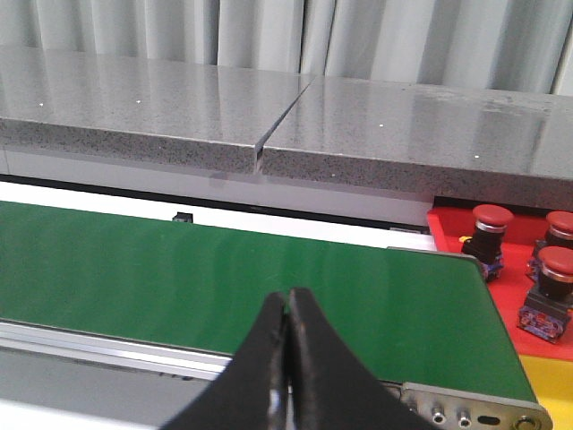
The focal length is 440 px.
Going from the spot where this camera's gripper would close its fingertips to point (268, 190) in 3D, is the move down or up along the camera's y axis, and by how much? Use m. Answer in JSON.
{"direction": "up", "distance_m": 0.051}

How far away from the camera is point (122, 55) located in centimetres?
117.6

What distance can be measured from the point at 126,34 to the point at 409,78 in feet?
2.429

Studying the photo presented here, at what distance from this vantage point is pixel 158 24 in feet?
3.695

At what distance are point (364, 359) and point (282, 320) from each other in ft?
0.625

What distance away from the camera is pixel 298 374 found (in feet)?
0.272

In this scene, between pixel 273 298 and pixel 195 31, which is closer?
pixel 273 298

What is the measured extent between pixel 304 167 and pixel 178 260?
0.771ft

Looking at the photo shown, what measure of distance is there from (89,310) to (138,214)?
0.285 m

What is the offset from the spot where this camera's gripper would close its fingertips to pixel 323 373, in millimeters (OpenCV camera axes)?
(4, -4, -42)

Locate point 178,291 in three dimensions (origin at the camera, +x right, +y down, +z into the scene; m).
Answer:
(-0.074, 0.061, 0.312)

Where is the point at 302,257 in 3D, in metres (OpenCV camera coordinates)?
(0.015, 0.043, 0.362)

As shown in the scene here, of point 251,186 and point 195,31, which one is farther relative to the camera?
point 195,31

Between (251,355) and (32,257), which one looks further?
(32,257)

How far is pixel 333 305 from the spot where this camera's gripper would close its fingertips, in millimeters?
200

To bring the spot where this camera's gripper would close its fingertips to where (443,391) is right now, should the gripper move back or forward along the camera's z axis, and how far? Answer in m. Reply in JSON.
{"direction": "forward", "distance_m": 0.129}

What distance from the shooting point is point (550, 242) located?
445 mm

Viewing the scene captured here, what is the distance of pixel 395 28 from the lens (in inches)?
41.45

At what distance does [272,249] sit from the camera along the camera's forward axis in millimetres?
370

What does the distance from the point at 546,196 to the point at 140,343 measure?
460 mm

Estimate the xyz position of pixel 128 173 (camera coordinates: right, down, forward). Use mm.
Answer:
(-210, -43, 599)

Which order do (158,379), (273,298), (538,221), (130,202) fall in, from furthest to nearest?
1. (130,202)
2. (538,221)
3. (158,379)
4. (273,298)

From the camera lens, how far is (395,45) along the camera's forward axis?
1064mm

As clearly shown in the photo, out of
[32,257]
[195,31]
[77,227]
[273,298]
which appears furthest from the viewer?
[195,31]

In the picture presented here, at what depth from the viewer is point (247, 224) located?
554 mm

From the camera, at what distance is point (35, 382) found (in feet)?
0.952

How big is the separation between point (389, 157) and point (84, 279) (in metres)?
0.355
